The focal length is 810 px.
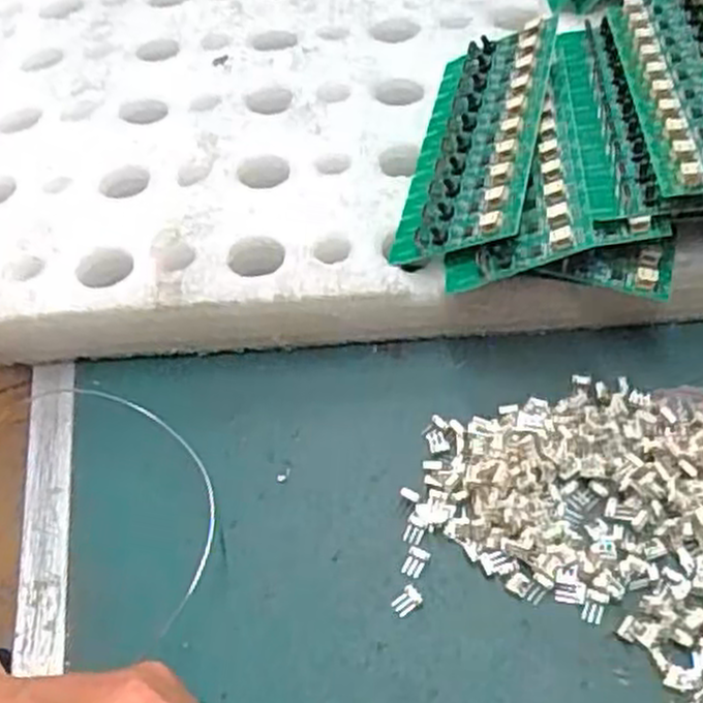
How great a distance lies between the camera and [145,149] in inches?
16.83

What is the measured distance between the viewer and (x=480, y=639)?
0.28 metres

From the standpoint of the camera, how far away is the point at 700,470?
304 millimetres

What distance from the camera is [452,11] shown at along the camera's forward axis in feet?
1.63

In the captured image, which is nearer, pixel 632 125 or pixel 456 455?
pixel 456 455

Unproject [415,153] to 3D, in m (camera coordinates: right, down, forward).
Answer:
(0.032, -0.097, 0.407)

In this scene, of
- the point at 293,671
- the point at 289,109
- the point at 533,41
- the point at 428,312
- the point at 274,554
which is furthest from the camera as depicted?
the point at 289,109

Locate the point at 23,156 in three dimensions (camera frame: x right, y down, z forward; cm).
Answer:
(-17.4, -10.2, 43.8)

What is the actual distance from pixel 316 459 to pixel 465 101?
0.19 m

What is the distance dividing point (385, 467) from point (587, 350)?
107 millimetres

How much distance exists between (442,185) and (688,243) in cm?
10.7

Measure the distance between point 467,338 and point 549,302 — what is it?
0.04 m

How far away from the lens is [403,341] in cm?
37.2

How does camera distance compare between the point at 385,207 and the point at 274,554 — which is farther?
the point at 385,207

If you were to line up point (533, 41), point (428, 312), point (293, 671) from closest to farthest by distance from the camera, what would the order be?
point (293, 671) → point (428, 312) → point (533, 41)

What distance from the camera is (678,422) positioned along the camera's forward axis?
1.042 feet

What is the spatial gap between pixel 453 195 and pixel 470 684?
7.98 inches

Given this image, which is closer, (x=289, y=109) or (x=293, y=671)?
(x=293, y=671)

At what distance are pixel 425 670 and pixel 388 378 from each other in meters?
0.13

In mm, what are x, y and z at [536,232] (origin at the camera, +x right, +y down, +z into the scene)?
(76, -48, 336)

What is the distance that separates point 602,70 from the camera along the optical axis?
385mm

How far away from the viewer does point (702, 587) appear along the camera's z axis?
279mm

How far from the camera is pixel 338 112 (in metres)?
0.43
